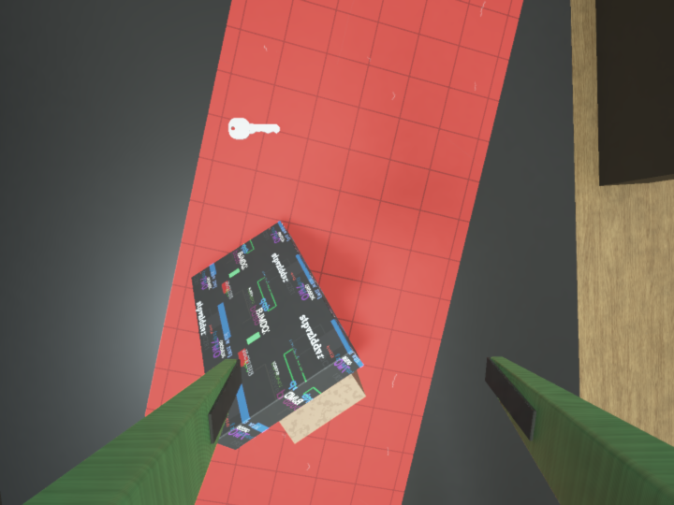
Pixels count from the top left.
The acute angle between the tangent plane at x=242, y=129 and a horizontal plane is 0 degrees.
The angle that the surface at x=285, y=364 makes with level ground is 51 degrees.
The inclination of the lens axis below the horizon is 84 degrees.
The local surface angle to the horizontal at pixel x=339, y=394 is 0 degrees.
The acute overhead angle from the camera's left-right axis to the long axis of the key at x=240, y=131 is 1 degree.
